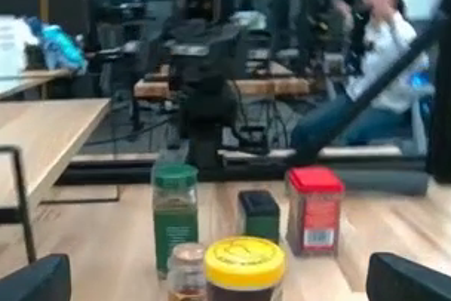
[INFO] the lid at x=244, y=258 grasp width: 46 mm
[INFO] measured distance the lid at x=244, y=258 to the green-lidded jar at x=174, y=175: 179 mm
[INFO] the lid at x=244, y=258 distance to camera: 286 mm
